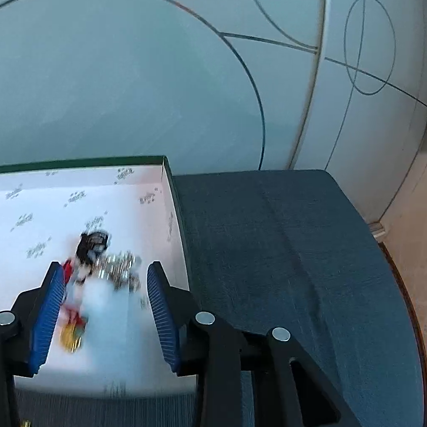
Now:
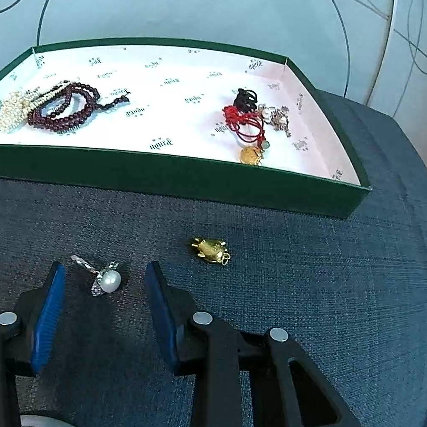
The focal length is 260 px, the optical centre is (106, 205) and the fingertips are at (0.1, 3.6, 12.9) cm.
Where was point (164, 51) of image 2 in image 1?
[22, 178]
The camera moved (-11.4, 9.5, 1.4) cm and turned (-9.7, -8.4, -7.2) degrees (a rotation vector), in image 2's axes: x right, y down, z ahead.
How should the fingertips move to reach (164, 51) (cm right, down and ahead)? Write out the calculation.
Match in image 1: (22, 178)
Lens distortion: too large to triangulate
Depth by eye: about 26.3 cm
Right of the camera: about 6.9 cm
Down from the camera: about -18.2 cm
From the fingertips = (right, down, depth) - fingertips = (6.9, -18.2, 26.3) - (0.1, 3.6, 12.9) = (6.8, -21.8, 13.4) cm
Between the fingers? no
